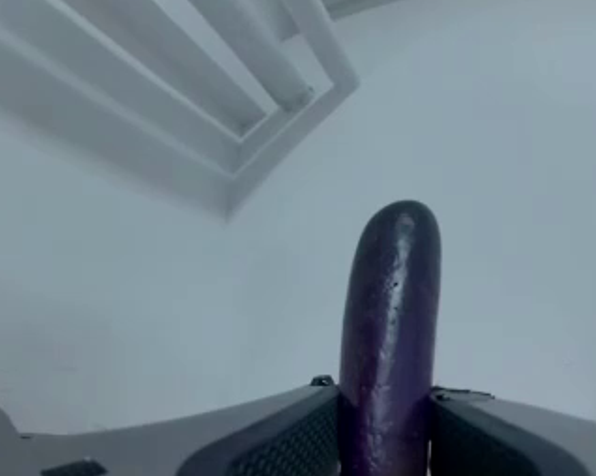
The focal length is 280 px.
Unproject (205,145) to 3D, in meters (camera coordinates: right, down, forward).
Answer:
(-0.351, -0.338, 1.055)

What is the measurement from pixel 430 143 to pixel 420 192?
0.503 feet

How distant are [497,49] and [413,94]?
0.325 m

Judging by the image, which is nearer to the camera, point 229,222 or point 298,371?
point 298,371

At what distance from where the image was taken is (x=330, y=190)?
0.852 meters

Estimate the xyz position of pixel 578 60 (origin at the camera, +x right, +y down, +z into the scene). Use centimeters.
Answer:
(78.0, -56.2, 49.1)

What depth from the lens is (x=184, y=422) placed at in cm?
7.3

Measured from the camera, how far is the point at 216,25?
75.6 centimetres

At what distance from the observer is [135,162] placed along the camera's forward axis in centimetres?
82.8

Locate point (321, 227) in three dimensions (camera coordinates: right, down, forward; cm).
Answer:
(6.7, -3.0, 83.3)

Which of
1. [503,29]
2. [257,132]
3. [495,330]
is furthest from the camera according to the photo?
[257,132]

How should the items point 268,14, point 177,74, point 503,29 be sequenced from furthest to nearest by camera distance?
point 268,14 > point 177,74 > point 503,29

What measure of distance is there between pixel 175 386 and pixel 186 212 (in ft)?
1.754

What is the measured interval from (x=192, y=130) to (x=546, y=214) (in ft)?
3.719

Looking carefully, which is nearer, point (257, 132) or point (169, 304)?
point (169, 304)

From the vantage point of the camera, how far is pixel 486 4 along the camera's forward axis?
0.718 metres

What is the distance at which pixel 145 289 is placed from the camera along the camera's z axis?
79.3cm

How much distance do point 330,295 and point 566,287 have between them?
0.589 m

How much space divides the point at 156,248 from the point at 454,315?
32.94 inches

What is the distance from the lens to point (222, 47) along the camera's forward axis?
36.51 inches

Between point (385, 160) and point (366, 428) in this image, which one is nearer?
point (366, 428)

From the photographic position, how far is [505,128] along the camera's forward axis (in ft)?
1.933

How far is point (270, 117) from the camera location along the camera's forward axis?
1.124 m
